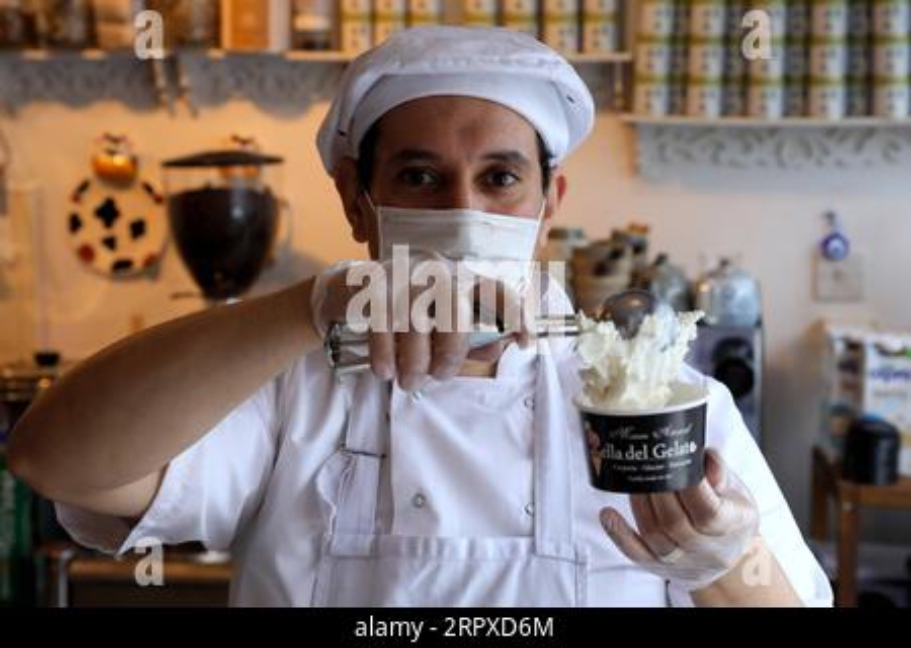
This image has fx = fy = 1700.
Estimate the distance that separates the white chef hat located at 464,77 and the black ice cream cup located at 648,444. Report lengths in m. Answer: 0.35 m
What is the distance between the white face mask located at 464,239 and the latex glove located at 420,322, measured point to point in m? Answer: 0.15 m
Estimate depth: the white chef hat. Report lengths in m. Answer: 1.39 m
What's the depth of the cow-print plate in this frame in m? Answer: 3.21 m
